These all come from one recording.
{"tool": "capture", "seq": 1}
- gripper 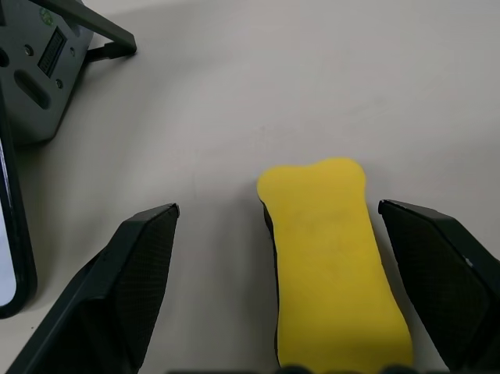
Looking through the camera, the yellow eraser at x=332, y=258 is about 3.5 inches away.
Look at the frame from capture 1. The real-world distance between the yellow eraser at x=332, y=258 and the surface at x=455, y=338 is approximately 1.3 inches.
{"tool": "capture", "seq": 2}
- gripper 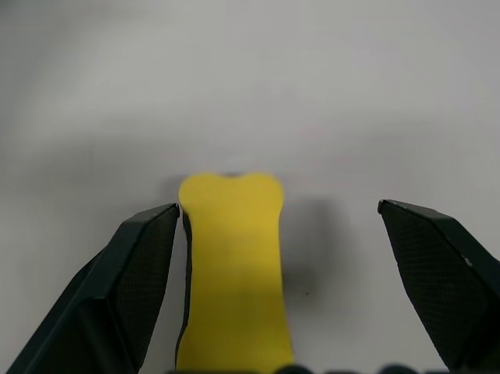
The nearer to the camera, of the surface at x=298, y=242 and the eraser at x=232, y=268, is the eraser at x=232, y=268.
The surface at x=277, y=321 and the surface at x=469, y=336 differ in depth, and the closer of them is the surface at x=469, y=336.
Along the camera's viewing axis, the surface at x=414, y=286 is 3.2 inches out.
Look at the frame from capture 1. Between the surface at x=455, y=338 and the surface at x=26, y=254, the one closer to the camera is the surface at x=455, y=338.
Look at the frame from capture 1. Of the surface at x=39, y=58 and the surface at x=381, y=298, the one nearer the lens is the surface at x=381, y=298.
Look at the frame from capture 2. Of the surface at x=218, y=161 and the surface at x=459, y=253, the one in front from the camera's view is the surface at x=459, y=253.
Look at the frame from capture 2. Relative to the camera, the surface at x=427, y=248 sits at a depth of 3.0 inches.
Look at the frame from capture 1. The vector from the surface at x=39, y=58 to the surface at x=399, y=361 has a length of 7.5 inches.
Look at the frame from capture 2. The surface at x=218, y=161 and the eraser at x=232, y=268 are 2.0 inches apart.
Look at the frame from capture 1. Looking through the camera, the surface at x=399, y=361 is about 2.9 inches away.
